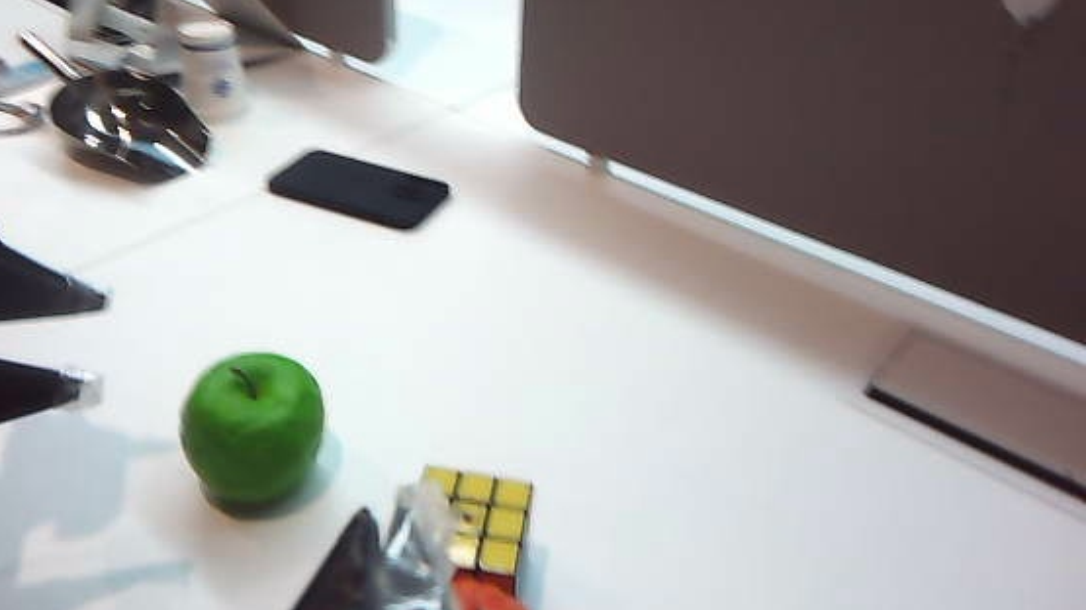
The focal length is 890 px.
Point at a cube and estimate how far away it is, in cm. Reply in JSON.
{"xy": [480, 517], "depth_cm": 43.8}
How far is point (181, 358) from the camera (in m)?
0.625
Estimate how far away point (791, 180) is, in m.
0.715
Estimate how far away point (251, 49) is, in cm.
114.1
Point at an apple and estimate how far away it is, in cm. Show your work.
Pixel: (253, 431)
Opposite edges: (253, 352), (253, 517)
Apparent size = 517 − 352 = 165 px
Actual size ≈ 9.3 cm
Distance = focal length × actual size ÷ apparent size = 890 × 9.3 ÷ 165 = 50.2 cm
